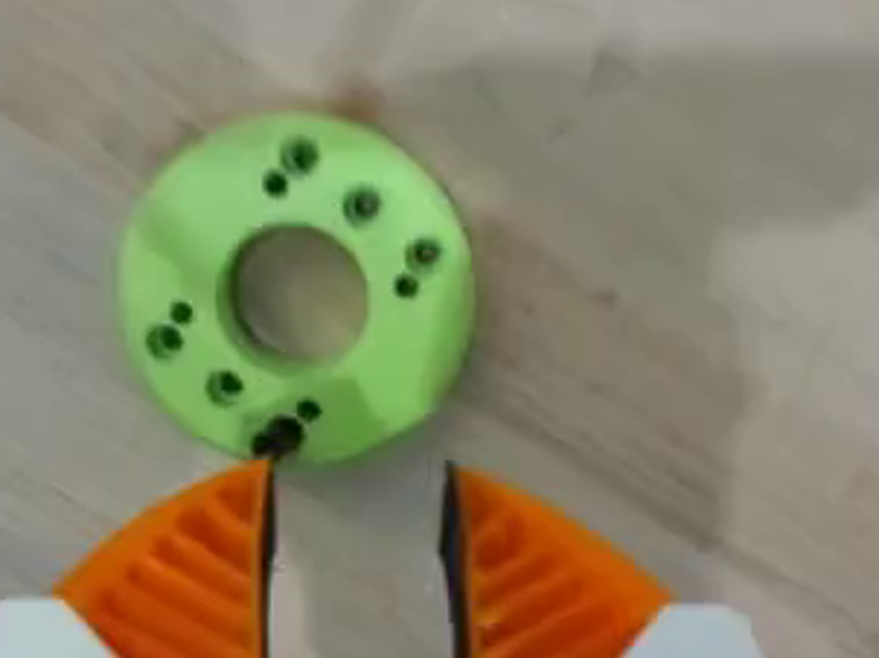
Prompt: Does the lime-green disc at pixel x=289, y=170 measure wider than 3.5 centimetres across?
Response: yes

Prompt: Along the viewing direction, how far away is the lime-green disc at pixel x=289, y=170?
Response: about 250 millimetres

